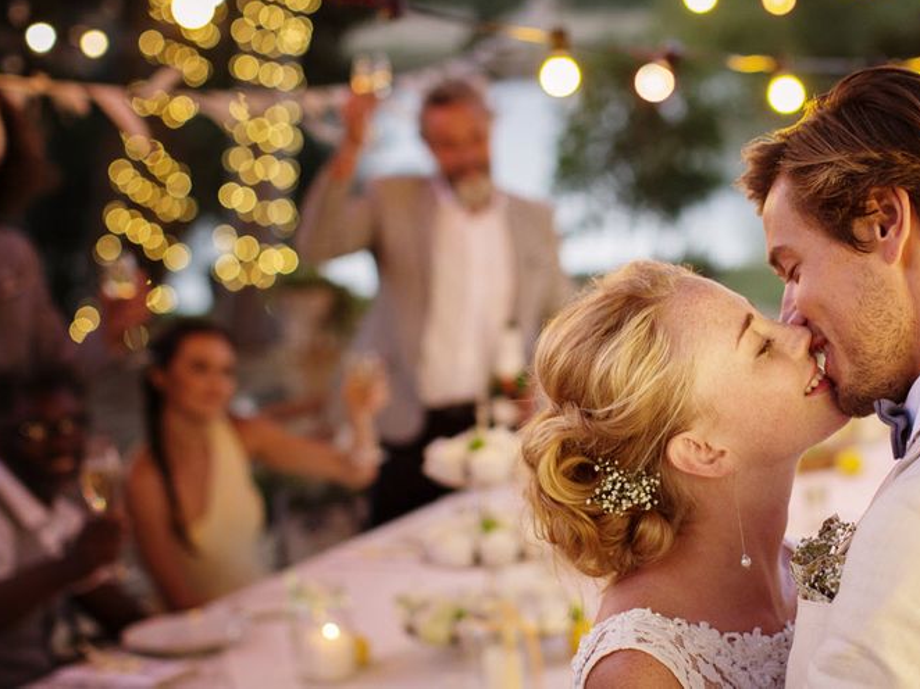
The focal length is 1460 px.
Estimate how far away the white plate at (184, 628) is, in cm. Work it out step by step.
Opposite edges: (121, 646), (248, 621)
True size ≈ 24.1 cm
Size in pixels = √((248 - 121)² + (646 - 621)²) = 129 px
Depth = focal length × true size / size in pixels = 1460 × 24.1 / 129 = 272.8 cm
